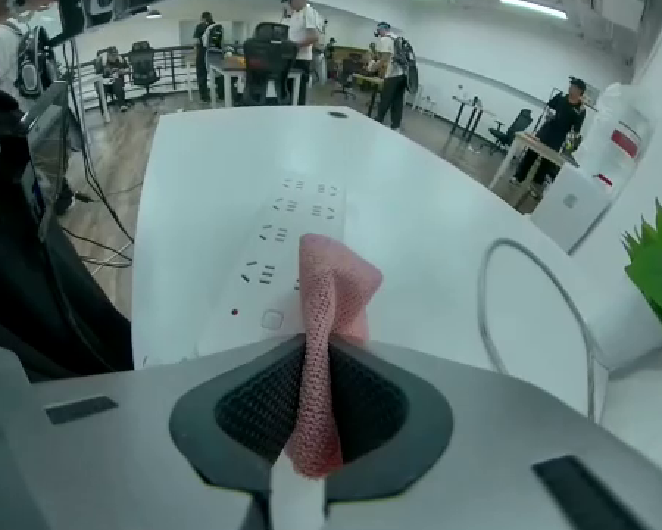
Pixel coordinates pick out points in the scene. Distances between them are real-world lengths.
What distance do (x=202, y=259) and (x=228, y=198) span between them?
0.103m

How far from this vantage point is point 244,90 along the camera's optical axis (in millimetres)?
1583

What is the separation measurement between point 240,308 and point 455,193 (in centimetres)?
40.0

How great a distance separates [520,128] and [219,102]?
5359 mm

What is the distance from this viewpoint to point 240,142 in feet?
1.219

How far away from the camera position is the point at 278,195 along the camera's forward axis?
0.226m

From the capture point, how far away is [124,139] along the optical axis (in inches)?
71.81

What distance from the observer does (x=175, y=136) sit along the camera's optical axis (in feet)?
1.167

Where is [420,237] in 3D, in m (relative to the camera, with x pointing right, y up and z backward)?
(0.113, 0.032, -0.272)

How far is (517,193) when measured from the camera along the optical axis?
2483 millimetres

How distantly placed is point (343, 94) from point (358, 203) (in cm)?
560.1

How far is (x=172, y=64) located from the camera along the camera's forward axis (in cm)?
284.1

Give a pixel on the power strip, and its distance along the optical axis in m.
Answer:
(283, 239), 0.188 m

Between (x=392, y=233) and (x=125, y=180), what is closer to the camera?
(x=392, y=233)

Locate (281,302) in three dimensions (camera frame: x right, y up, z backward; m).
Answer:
(-0.033, -0.026, -0.153)

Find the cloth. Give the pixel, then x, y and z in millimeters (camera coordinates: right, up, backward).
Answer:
(331,293), at (0, -15, -116)

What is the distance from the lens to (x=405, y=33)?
3.634 meters

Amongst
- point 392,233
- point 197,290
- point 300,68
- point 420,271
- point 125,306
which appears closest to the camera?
point 197,290

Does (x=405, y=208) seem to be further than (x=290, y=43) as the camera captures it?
No
